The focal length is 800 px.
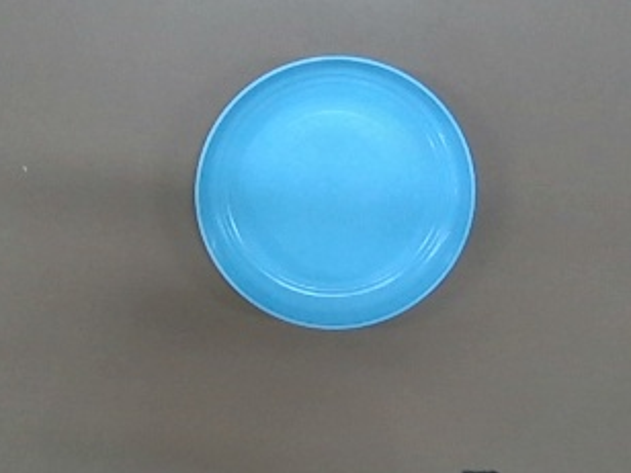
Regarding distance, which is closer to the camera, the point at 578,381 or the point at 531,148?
the point at 531,148

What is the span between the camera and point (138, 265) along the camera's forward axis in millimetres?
589

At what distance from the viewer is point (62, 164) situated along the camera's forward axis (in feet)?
1.862

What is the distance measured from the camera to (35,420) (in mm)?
616

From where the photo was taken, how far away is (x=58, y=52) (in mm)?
547

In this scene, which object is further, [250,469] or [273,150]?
[250,469]

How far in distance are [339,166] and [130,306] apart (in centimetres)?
18.9

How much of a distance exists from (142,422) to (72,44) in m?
0.293

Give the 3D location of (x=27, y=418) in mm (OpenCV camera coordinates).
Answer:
(-224, 142, 615)

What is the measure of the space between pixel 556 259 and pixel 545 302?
0.112 feet

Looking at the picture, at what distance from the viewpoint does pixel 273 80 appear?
54.1cm

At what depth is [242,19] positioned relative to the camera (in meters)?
0.548

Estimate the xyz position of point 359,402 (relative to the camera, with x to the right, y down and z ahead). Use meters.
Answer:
(0.033, 0.128, 0.625)

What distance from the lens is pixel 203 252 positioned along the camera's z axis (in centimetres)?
58.9

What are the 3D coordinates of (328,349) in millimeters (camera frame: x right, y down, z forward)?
(9, 85, 613)

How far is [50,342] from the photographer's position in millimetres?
601

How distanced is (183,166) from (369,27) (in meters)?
0.166

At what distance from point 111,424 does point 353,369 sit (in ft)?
0.633

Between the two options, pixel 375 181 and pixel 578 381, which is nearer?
pixel 375 181

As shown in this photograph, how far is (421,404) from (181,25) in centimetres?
33.8

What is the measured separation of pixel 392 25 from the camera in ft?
1.820
